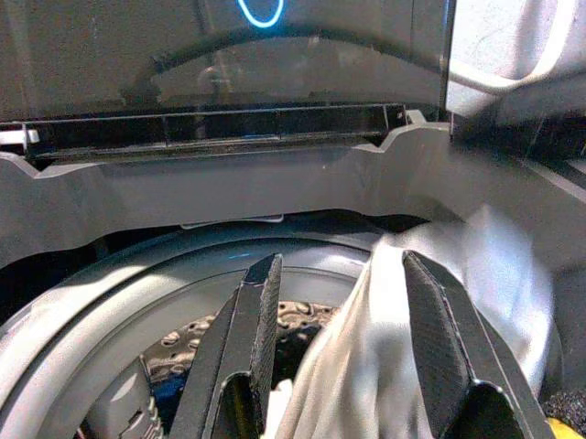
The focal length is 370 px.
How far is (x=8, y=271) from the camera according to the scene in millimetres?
288

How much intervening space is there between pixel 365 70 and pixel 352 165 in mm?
94

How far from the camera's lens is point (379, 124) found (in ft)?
1.130

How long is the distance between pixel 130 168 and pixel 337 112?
181mm

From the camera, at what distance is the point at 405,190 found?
0.348 meters

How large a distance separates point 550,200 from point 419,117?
14.3cm

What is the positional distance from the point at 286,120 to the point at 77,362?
267mm

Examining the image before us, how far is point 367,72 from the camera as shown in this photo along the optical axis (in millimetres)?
354

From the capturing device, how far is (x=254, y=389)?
0.072 meters

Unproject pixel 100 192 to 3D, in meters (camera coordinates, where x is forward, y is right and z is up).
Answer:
(0.297, -0.157, 0.021)

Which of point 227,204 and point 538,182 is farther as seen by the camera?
point 227,204

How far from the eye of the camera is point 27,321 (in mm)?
291

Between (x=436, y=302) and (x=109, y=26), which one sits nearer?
(x=436, y=302)

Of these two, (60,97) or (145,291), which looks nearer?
(60,97)

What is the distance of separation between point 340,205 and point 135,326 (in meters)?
0.228

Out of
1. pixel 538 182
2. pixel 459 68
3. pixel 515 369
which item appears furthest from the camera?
pixel 459 68

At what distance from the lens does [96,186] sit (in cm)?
29.4

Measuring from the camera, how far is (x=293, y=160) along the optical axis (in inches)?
12.86

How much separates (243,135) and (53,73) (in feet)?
0.491

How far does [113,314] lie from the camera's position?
336 millimetres

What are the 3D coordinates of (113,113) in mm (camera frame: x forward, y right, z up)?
(296, -145, 83)

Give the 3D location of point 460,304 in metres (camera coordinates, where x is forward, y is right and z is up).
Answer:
(0.083, 0.036, -0.019)

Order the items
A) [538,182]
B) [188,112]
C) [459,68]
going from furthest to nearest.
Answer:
1. [459,68]
2. [188,112]
3. [538,182]
